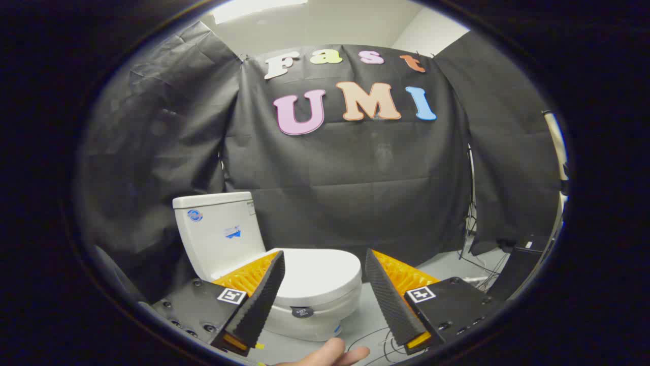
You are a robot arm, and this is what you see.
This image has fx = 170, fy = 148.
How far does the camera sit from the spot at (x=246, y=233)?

57.4 centimeters

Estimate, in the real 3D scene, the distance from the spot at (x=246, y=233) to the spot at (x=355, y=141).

70.1 centimeters

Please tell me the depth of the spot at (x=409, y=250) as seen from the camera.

80.3 centimeters

